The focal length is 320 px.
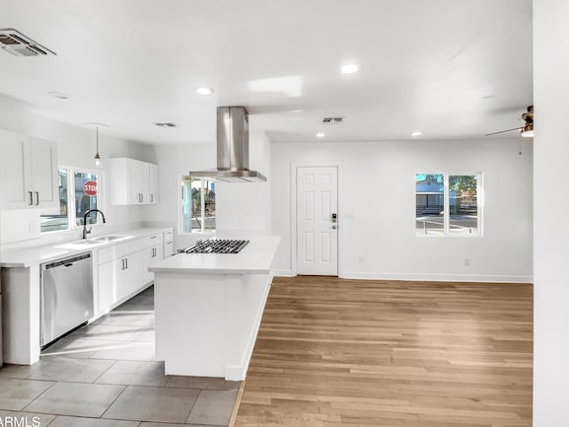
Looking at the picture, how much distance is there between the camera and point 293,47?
2.05 m

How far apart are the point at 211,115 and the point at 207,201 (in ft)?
8.32

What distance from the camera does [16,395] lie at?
2.35 metres

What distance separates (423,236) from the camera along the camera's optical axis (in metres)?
5.62

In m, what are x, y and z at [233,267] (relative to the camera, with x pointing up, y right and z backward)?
(-0.43, -0.41, -2.56)

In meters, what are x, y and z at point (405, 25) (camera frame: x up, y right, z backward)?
(1.04, 0.67, -1.79)

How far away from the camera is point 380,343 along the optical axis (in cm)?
330

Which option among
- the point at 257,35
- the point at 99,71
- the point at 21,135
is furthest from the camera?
the point at 21,135

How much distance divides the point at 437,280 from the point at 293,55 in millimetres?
4876

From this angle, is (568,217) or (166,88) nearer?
(568,217)

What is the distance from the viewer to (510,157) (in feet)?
18.0

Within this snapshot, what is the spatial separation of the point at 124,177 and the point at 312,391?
13.3 feet

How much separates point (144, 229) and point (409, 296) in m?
4.43

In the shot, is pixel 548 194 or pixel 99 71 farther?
pixel 99 71

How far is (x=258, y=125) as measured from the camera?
4.30 metres

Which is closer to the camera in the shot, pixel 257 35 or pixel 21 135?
pixel 257 35

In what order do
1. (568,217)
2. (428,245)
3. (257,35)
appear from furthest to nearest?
(428,245) > (257,35) > (568,217)

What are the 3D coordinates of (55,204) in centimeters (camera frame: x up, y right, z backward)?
(10, -252, -349)

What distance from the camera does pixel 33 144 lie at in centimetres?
318

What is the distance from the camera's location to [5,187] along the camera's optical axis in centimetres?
288

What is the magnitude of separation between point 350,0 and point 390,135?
3.81 metres

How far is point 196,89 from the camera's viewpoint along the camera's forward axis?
2800 millimetres

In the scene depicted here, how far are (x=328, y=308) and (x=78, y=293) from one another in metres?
2.96
